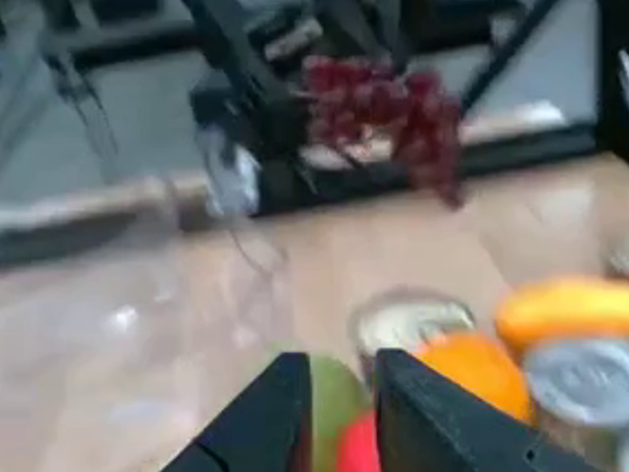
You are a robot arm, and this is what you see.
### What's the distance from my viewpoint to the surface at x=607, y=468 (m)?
Approximately 0.425m.

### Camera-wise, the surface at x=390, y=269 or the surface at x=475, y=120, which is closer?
Pretty sure it's the surface at x=390, y=269.

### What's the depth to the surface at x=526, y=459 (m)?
About 0.070m.

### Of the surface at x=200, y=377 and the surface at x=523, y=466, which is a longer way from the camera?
I think the surface at x=200, y=377.

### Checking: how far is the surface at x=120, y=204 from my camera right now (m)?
That's 0.816m.

